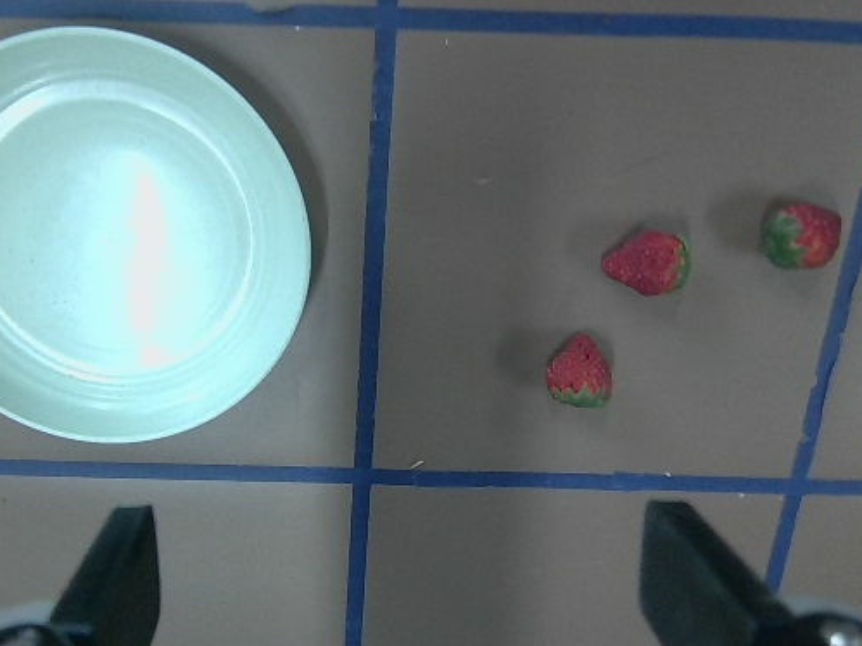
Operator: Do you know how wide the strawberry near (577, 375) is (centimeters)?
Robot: Approximately 3.0 cm.
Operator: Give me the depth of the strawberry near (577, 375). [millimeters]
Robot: The strawberry near (577, 375) sits about 394 mm away.
